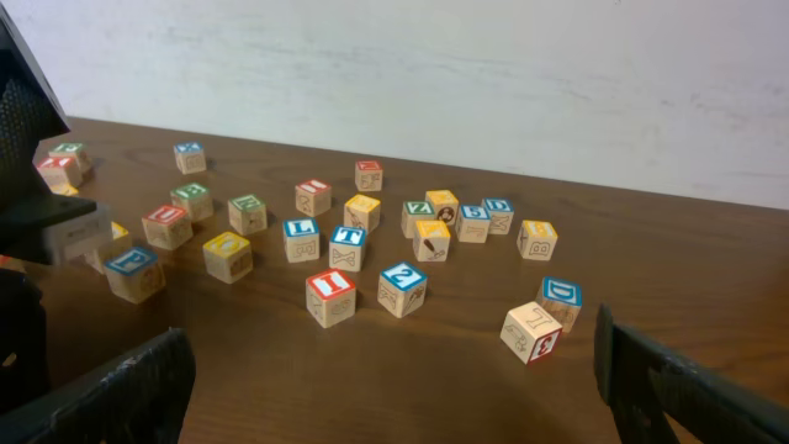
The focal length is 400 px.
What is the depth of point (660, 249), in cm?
46.6
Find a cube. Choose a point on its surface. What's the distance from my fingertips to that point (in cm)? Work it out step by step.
Where the fingertips would meet: at (389, 367), depth ≈ 9.5 cm
Cube: at (533, 328), depth ≈ 29.7 cm
Ahead = object depth − fingertip depth = 29.7 − 9.5 = 20.2 cm
Right of the fingertips ≈ 10.6 cm
Down from the fingertips ≈ 4.6 cm
Distance = √(ahead² + right² + down²) = √(20.2² + 10.6² + 4.6²) = 23.3 cm
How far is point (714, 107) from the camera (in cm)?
53.4
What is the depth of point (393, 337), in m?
0.318
